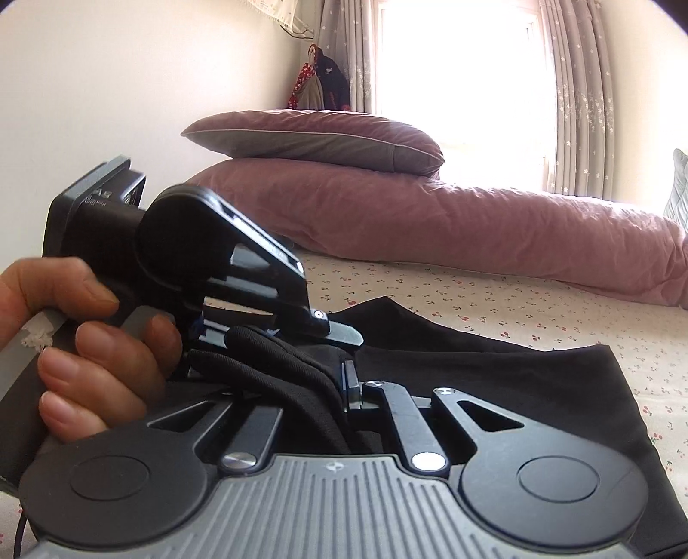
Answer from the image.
<question>Going by depth from the camera, is the surface at <363, 197> the nearer one relative to the surface at <454, 146>?</question>
<answer>Yes</answer>
<question>Going by depth from the camera, is the surface at <582, 138> the nearer one relative to the surface at <578, 292>?</question>
<answer>No</answer>
<question>Going by depth from the camera, is the surface at <105, 394> the nearer one relative to the surface at <159, 531>?</question>
<answer>No</answer>
<question>From this vantage point, how far off is the surface at <455, 412>?</question>
<answer>76 mm</answer>
<question>How far does the surface at <455, 412> sit from the surface at <582, 138>?</question>
<answer>2674 mm</answer>
<question>how far between the surface at <105, 394> and the surface at <578, 292></question>
<answer>721 mm</answer>
<question>From the surface at <363, 197>, how far is the surface at <454, 146>?</question>
<answer>2068 mm</answer>
